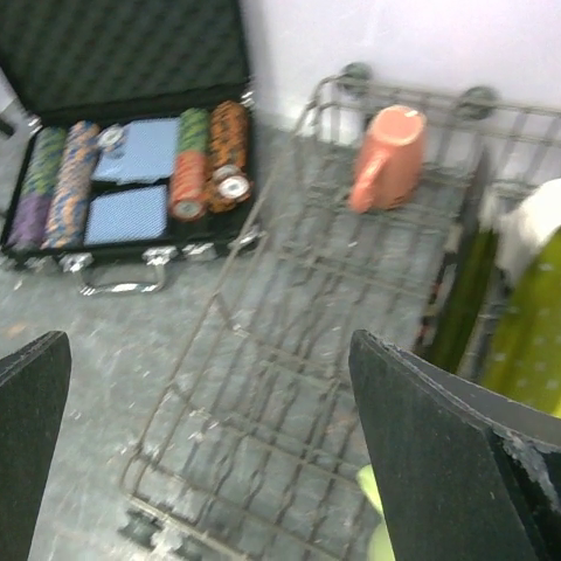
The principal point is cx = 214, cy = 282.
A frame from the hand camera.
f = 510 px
### If the camera's axes are x right, y down, z forward, what are the coordinates of the handle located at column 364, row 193 relative to the camera, in inches?
(5.6, -3.3, 18.9)

### Suppose the camera sits at the origin with axes x right, y down, z forward. Where, in inches, is the salmon-pink mug?
(6.4, -4.6, 18.3)

